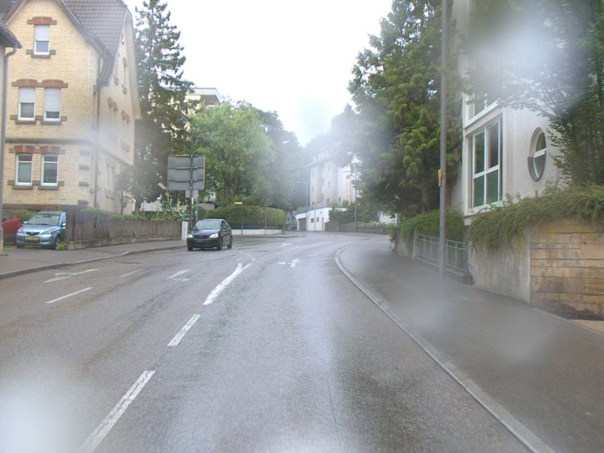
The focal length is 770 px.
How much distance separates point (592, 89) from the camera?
16.5m

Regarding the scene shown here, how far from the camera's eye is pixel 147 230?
4061cm

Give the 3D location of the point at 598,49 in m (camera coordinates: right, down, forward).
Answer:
(5.65, -3.21, 14.76)

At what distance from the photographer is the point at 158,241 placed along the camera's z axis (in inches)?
1668

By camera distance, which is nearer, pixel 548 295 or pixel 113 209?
pixel 548 295

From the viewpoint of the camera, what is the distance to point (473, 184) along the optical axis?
24.7 meters

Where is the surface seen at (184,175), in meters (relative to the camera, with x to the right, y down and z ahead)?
(-7.45, -3.07, 48.17)

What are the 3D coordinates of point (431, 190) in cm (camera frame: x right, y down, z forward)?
(484, -128, 2894)

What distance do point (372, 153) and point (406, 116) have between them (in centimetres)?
170

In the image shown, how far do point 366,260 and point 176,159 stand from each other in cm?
2452

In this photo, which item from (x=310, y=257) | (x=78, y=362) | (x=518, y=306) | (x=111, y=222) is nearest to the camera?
(x=78, y=362)

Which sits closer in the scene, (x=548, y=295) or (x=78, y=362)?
(x=78, y=362)

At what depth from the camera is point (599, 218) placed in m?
12.2

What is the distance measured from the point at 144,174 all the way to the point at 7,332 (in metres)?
42.6

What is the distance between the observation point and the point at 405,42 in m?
28.9

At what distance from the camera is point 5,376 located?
727cm

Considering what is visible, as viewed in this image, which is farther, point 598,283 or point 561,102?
point 561,102

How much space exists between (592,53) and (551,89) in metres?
1.78

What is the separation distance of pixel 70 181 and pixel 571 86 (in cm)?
2671

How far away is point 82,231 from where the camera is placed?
31.7m

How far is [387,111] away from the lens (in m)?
27.4

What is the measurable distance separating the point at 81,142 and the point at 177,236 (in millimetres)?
10513

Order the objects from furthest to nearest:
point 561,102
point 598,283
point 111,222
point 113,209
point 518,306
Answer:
point 113,209
point 111,222
point 561,102
point 518,306
point 598,283
